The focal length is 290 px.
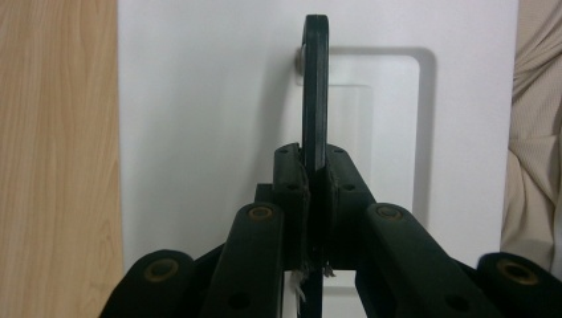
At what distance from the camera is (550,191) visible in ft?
1.122

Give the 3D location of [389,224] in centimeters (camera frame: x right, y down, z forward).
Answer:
(2.6, 1.6, 6.9)

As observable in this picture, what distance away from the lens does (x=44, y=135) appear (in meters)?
0.349

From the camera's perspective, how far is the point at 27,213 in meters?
0.356

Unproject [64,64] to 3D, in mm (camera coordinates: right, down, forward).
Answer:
(-260, -114, 343)

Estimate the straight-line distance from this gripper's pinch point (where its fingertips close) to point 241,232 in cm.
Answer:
5.1

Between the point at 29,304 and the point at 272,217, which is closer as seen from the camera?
the point at 272,217

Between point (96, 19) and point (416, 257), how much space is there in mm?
416

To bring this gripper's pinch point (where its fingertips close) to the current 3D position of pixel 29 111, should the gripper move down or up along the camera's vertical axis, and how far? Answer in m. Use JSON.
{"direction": "up", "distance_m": 0.065}

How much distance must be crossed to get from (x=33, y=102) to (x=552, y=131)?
0.619 m

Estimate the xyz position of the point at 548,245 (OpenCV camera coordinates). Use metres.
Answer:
(0.329, 0.107, 0.353)

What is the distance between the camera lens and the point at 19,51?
346 millimetres

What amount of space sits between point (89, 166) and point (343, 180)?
0.363m

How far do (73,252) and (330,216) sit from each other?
0.398 meters

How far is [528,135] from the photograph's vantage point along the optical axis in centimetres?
34.1

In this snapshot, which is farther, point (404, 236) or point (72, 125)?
point (72, 125)

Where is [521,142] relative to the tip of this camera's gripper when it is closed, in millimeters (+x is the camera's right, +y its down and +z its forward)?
(281, -28, 231)

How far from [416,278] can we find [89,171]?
391 mm

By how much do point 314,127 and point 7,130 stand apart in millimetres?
437

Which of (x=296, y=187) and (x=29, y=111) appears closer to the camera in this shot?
(x=296, y=187)

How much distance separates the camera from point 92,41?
33.9 cm

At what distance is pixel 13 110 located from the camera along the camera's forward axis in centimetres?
35.1

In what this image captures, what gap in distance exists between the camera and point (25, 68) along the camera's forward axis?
347 millimetres

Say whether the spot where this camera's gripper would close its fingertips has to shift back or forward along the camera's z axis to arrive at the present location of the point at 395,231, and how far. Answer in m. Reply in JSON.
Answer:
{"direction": "back", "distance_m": 0.047}

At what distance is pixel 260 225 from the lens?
2.75 inches
